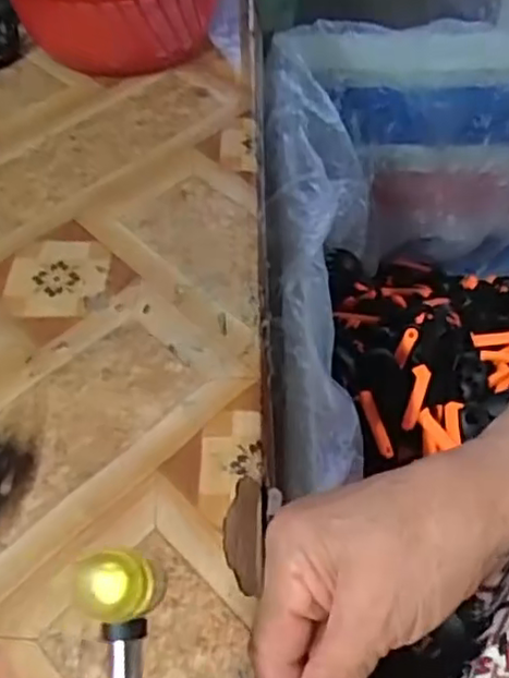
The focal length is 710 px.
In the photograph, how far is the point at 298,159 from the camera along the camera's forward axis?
0.871 metres

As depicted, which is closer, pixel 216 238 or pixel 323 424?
pixel 216 238

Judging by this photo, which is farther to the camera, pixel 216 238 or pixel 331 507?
pixel 216 238

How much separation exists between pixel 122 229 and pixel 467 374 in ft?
1.548

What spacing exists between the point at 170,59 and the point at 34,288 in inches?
9.82

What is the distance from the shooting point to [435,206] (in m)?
1.228

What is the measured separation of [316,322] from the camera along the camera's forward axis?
28.33 inches

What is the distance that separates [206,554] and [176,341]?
12.5 centimetres

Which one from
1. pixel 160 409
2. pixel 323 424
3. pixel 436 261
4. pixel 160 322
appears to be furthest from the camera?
pixel 436 261

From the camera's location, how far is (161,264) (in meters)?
0.428

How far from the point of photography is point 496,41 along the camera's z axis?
1.138 meters

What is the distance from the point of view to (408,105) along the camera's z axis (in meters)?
1.166

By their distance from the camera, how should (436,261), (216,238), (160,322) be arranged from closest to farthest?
1. (160,322)
2. (216,238)
3. (436,261)

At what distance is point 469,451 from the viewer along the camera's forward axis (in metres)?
0.269

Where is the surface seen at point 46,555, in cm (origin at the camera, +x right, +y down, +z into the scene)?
(-9.0, 9.4, 30.9)

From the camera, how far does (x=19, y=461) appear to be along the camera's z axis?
1.121 ft

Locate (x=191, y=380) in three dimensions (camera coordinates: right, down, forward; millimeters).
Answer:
(-32, 22, 369)

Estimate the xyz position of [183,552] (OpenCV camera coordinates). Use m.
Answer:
(-0.031, 0.093, 0.308)

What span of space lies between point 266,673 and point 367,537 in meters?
0.066

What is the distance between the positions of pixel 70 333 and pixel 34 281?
4.7 centimetres

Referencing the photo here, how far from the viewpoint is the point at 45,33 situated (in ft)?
1.815

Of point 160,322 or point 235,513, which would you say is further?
point 160,322

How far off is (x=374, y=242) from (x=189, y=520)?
954 millimetres
